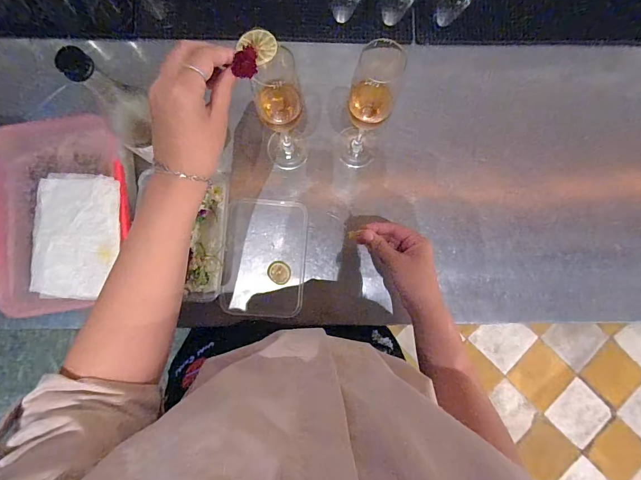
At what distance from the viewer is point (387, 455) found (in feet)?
0.726

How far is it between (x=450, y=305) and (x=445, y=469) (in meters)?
0.359

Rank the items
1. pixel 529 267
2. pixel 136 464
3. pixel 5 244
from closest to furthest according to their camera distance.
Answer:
pixel 136 464 → pixel 5 244 → pixel 529 267

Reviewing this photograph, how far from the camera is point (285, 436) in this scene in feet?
0.745

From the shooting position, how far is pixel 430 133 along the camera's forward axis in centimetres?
56.4

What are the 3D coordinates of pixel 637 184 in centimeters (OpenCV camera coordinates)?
(51.5, -9.0, 56.8)

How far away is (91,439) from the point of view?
9.91 inches

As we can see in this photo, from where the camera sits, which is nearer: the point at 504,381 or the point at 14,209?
the point at 14,209

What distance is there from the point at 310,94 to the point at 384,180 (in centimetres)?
18.5

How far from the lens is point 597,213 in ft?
1.789

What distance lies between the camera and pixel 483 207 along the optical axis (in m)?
0.556

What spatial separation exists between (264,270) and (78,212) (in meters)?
0.252

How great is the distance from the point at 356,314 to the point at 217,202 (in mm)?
263

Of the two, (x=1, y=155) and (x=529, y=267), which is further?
(x=529, y=267)

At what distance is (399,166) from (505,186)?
0.174 m

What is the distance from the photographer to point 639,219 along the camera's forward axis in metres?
0.544

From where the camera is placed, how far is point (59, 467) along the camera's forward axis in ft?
0.751

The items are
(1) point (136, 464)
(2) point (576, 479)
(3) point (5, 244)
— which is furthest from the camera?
(2) point (576, 479)

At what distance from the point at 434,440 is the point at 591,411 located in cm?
138.9

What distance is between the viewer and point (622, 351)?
1219 millimetres

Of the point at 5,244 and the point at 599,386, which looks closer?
the point at 5,244

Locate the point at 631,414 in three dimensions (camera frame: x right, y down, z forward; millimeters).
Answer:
(1085, 608, 1214)

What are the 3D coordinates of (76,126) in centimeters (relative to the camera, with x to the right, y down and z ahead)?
(-35.3, -16.5, 51.6)
